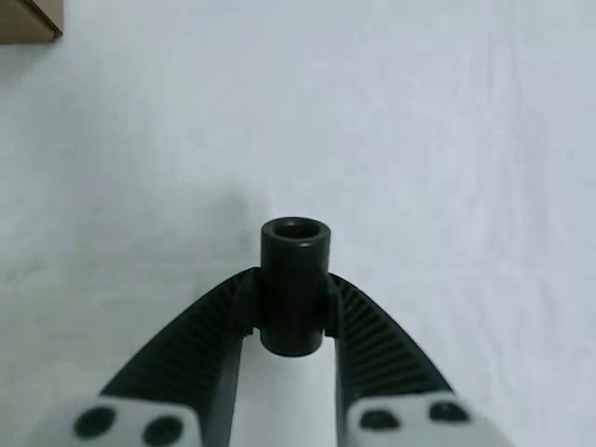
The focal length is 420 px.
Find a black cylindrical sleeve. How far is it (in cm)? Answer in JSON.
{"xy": [293, 264], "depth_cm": 11.7}
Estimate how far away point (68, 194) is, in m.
0.16
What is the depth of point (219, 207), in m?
0.15
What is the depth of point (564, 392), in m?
0.14
